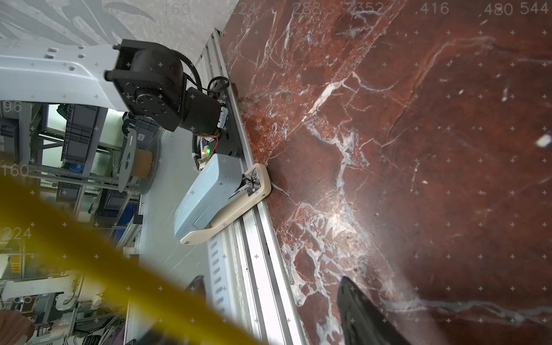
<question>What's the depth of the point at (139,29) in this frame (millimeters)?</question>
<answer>481 mm.</answer>
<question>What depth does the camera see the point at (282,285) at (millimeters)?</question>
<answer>183 mm.</answer>
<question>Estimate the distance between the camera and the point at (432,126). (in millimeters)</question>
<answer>126 mm.</answer>
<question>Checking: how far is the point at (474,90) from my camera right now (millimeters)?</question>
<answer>115 mm.</answer>
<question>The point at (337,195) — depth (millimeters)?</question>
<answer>163 mm.</answer>
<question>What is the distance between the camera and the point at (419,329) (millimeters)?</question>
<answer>110 mm.</answer>
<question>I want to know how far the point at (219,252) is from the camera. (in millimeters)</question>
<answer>265 mm.</answer>
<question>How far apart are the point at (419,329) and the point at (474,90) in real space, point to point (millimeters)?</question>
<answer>135 mm.</answer>
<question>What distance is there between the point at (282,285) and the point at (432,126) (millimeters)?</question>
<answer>169 mm.</answer>
